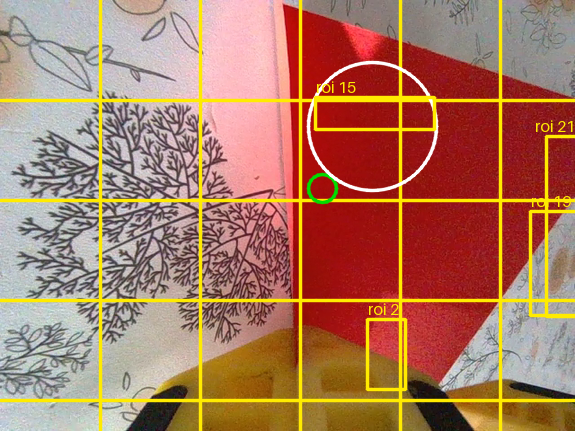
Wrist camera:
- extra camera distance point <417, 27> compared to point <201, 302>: 34 mm.
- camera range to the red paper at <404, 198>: 131 mm.
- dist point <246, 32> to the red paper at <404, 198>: 79 mm.
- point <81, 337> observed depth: 82 mm.
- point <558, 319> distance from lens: 304 mm.
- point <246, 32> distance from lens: 94 mm.
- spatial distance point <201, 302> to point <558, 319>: 337 mm.
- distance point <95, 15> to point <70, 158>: 31 mm.
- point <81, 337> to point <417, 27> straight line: 151 mm.
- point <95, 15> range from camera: 74 mm.
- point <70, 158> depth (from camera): 75 mm.
